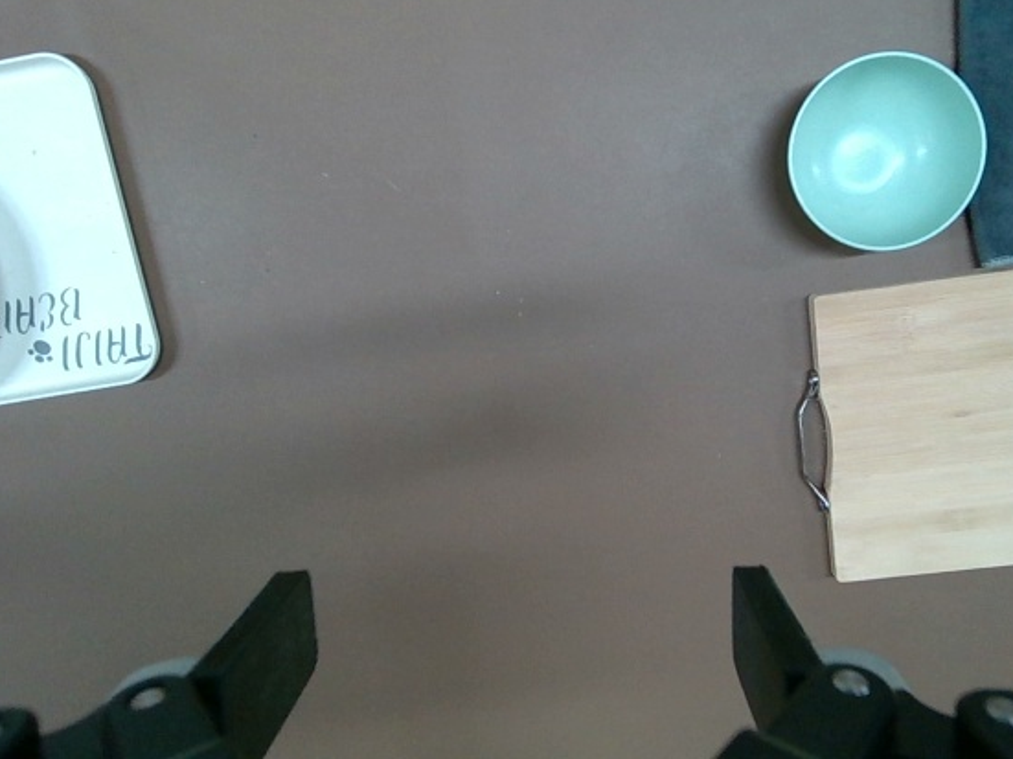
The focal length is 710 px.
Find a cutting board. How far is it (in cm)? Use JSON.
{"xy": [986, 429], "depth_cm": 54.9}
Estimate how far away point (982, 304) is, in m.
0.535
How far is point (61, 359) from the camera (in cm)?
58.9
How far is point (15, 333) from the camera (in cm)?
58.9
